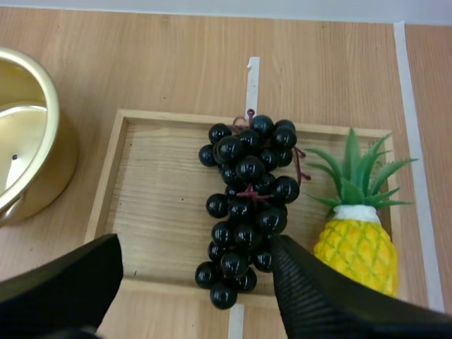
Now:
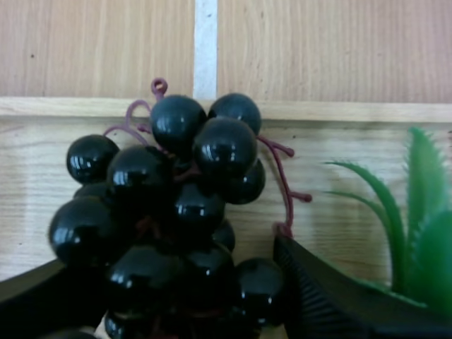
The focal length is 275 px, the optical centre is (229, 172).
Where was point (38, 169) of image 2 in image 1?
[166, 148]
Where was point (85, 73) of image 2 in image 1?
[190, 107]
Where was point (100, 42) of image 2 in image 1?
[199, 93]
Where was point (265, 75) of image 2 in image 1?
[280, 114]
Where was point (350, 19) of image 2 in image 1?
[322, 92]
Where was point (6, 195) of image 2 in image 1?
[148, 159]
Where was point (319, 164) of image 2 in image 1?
[306, 154]
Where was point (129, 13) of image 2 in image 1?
[215, 82]
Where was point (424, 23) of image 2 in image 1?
[356, 97]
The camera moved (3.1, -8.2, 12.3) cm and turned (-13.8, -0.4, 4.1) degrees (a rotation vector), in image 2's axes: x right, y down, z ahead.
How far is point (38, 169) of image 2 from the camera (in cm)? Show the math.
Same point in image 1: (166, 148)
Lens distortion: small
Without the rotation = (166, 148) rotated by (13.8, 0.4, -4.1) degrees = (161, 83)
Disparity in x = 161 - 38 = 123 px
Pixels from centre = 161 - 229 = -68 px
Depth = (focal length * move right - pixels from centre * move ahead) / disparity = (275 * 3.1 - (-68) * 12.3) / 123 = (852.5 - (-836.4)) / 123 = 1688.9 / 123 = 13.7 cm
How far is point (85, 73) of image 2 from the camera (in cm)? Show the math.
Same point in image 1: (190, 107)
Lens distortion: small
Without the rotation = (190, 107) rotated by (13.8, 0.4, -4.1) degrees = (181, 35)
Disparity in x = 181 - 85 = 96 px
Pixels from centre = 181 - 229 = -48 px
Depth = (focal length * move right - pixels from centre * move ahead) / disparity = (275 * 3.1 - (-48) * 12.3) / 96 = (852.5 - (-590.4)) / 96 = 1442.9 / 96 = 15.0 cm
